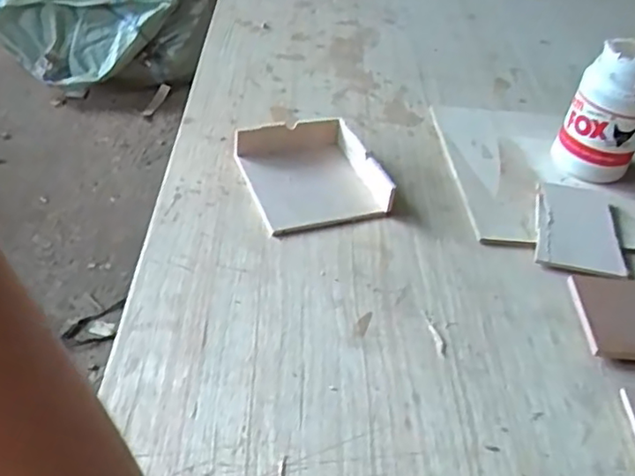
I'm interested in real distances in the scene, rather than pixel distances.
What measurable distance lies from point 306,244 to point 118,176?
136.1 cm

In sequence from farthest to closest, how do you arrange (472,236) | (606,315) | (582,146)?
(582,146)
(472,236)
(606,315)

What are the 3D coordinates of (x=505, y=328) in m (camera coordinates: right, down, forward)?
(0.150, 0.072, 0.505)

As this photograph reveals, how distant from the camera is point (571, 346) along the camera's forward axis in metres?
0.504

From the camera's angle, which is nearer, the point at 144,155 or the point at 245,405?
the point at 245,405

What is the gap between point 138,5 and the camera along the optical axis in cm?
186.8

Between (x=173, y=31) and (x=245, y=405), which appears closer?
(x=245, y=405)

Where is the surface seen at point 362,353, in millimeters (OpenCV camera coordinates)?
(33, 85, 472)

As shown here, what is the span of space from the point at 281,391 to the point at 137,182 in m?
1.411

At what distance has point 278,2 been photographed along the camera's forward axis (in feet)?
3.024

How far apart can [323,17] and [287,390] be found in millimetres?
616

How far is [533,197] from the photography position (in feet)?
2.047

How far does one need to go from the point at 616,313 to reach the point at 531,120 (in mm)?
300

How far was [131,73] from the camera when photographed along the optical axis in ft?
6.630

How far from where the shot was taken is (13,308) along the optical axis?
21.2 cm

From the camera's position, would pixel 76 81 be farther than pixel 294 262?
Yes

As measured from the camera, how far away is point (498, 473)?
41.4cm

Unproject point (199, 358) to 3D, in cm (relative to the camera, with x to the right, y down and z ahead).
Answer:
(-8.3, 8.5, 45.0)

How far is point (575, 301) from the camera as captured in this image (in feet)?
1.773

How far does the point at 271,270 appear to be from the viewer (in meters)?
0.525

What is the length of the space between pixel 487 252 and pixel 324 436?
0.248m

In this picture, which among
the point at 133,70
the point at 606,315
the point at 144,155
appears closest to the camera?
the point at 606,315

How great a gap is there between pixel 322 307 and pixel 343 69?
41.4 centimetres
